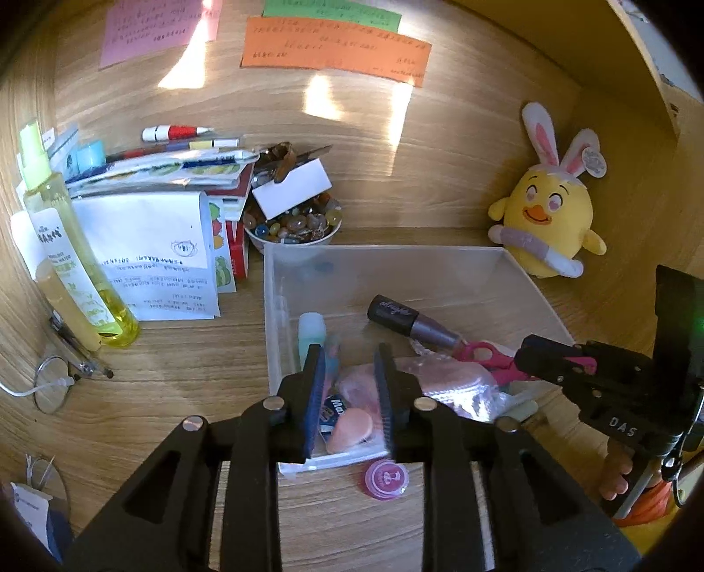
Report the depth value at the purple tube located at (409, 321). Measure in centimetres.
23.5 centimetres.
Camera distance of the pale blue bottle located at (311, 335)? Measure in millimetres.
224 millimetres.
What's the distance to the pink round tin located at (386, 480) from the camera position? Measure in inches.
5.9 inches.
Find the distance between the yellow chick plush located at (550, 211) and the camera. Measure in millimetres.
299 millimetres.
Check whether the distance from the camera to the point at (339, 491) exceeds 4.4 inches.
Yep.
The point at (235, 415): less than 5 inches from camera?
Nope.
